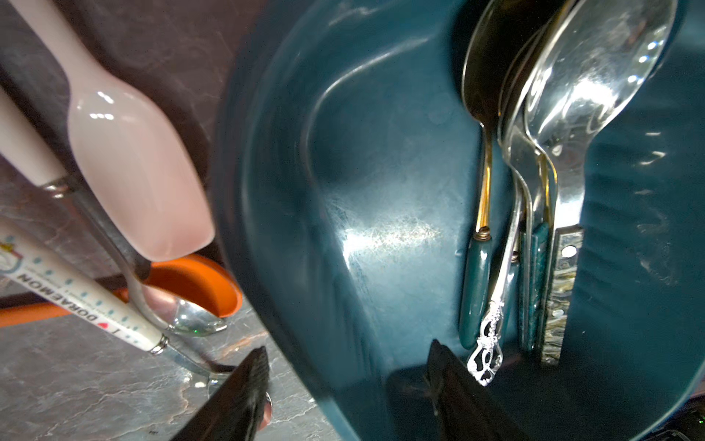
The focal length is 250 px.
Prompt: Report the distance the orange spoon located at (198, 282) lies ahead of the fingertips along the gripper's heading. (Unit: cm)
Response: About 2.7 cm along the axis.

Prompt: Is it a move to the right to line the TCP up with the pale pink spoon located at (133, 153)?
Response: No

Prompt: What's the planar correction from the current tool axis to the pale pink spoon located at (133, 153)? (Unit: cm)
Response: It's 7.8 cm left and 6.8 cm up in the gripper's frame.

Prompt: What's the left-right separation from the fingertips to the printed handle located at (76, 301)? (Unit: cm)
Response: Close to 10.9 cm left.

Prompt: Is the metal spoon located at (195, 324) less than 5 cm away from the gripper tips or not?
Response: No

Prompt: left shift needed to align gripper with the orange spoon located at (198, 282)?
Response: Yes

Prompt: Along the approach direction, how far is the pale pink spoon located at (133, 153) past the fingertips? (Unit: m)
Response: The pale pink spoon located at (133, 153): 0.027 m.

